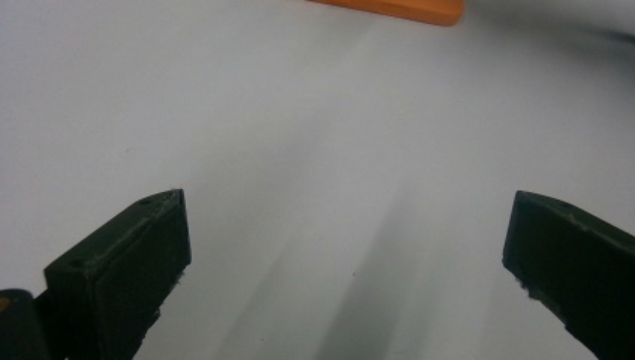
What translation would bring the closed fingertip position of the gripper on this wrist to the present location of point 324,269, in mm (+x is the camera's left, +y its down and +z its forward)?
(7, 31, 28)

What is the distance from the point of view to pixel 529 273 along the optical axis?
3.03 inches

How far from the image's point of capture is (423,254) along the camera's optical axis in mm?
149

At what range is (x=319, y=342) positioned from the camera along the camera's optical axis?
125 millimetres

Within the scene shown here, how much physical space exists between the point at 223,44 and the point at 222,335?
0.177 m

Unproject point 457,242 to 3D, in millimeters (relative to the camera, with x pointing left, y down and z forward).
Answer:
(-66, 29, 154)

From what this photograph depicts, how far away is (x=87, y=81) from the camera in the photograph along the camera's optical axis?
0.614 feet

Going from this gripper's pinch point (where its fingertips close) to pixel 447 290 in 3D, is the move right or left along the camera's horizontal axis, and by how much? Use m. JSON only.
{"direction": "right", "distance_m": 0.047}

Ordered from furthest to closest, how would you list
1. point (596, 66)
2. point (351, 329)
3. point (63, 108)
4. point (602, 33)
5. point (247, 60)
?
point (602, 33) > point (596, 66) > point (247, 60) > point (63, 108) > point (351, 329)

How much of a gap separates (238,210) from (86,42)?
0.521 feet

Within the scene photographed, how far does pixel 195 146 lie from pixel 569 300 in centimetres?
16.0

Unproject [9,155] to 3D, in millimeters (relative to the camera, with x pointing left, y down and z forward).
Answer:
(150, -12, 157)

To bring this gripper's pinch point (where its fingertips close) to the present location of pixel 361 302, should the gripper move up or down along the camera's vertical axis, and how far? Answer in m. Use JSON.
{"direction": "down", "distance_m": 0.043}

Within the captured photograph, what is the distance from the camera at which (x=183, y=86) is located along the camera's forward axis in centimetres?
19.1

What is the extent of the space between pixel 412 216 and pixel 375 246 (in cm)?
2.6

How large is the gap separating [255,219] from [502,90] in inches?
7.23

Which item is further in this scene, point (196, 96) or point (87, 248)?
point (196, 96)

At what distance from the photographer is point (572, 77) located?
0.232 meters

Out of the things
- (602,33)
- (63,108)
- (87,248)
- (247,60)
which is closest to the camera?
(87,248)

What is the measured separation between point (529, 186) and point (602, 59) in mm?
157

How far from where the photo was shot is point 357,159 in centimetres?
17.4

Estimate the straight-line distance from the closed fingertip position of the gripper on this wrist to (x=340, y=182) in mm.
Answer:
53

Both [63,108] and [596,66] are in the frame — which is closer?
[63,108]

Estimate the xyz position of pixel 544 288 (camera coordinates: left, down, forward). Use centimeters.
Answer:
(-5.2, 2.5, 7.4)

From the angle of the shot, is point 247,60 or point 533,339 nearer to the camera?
point 533,339

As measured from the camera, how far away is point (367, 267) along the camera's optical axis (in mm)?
143

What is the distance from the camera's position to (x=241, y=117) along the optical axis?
0.182m
